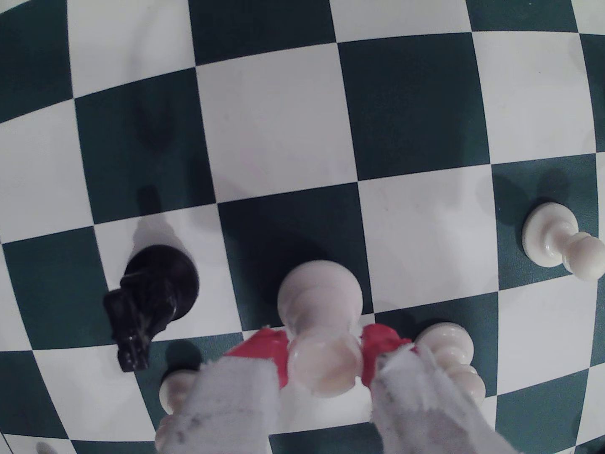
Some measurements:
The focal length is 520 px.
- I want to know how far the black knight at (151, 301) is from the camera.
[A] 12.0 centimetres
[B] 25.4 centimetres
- A
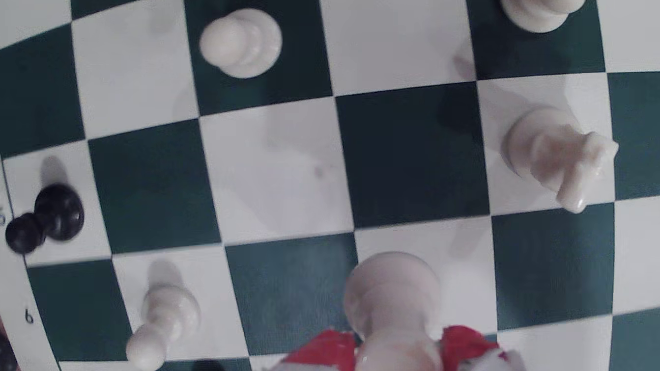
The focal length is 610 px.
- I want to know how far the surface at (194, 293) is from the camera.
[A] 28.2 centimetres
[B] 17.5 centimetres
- B
